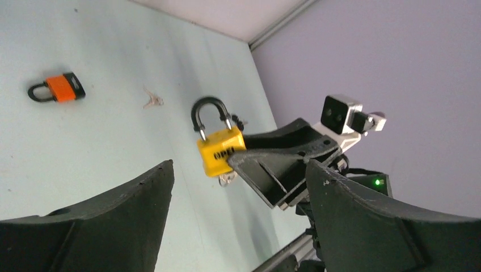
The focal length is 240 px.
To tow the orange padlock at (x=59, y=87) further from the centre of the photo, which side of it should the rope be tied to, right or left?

left

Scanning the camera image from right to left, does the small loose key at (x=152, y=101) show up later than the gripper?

yes

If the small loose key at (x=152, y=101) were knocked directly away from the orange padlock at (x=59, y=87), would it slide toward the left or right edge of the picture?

right

